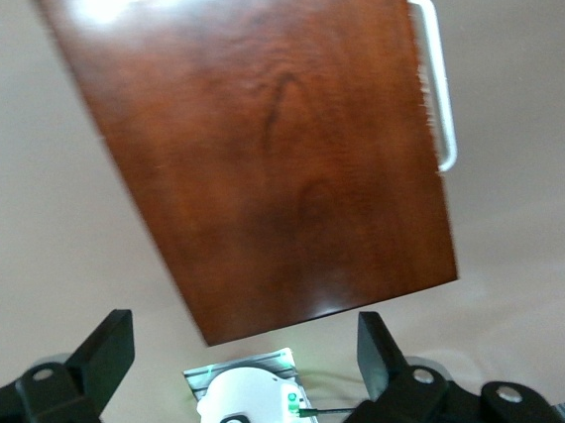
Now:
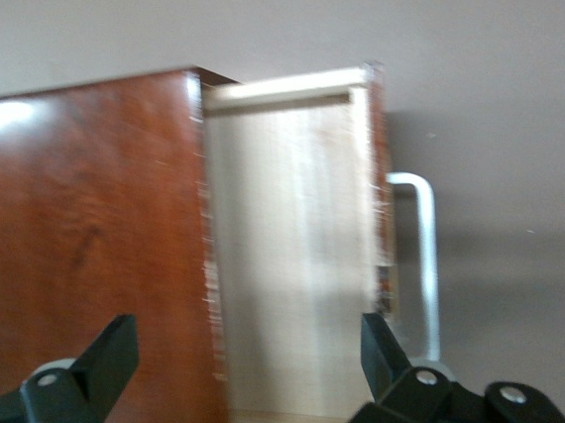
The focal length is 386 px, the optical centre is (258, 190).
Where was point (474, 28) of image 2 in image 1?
out of view
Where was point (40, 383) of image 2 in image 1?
on the gripper
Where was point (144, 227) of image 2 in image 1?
[346, 53]
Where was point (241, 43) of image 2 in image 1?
out of view
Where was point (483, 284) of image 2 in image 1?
[548, 65]
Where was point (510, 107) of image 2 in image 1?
out of view
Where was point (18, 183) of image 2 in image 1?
[175, 55]
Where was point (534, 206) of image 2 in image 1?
out of view
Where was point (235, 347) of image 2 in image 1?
hidden
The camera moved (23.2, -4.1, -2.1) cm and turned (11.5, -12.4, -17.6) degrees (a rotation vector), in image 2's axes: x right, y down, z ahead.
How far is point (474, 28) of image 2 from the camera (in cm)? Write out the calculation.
Same point in image 1: out of view, so can't triangulate
Depth ≈ 39.2 cm
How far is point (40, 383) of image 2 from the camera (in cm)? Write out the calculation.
Same point in image 1: it moves with the camera, so can't triangulate
Depth ≈ 10.4 cm
